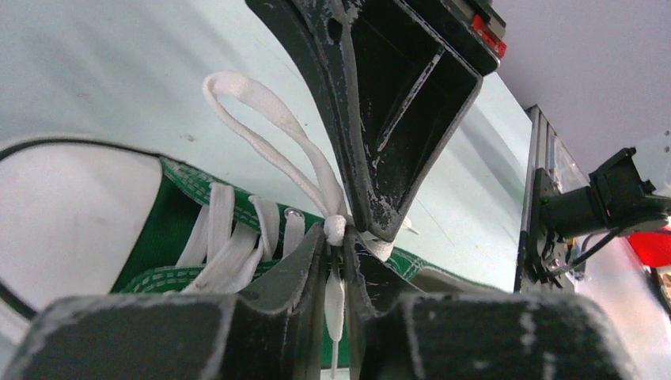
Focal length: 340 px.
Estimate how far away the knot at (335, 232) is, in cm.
13.6
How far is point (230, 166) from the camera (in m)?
0.209
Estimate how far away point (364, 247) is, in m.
0.118
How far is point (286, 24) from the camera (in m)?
0.143
